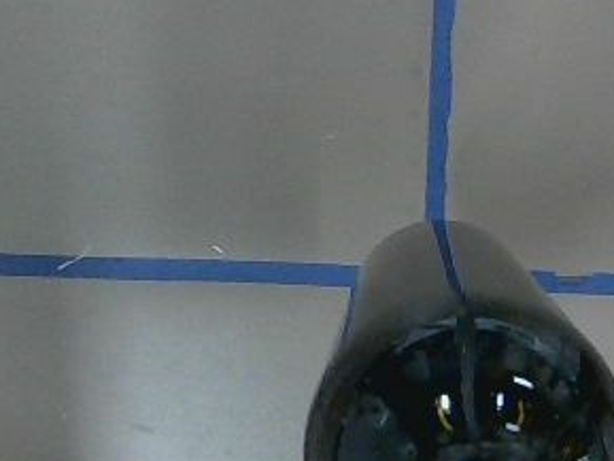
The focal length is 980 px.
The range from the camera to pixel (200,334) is 45 cm.
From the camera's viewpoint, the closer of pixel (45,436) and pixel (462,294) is pixel (462,294).
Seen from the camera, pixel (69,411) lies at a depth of 46 cm.
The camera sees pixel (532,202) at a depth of 42 cm.
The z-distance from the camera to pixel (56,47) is 45 cm.
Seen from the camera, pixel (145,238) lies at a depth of 45 cm.
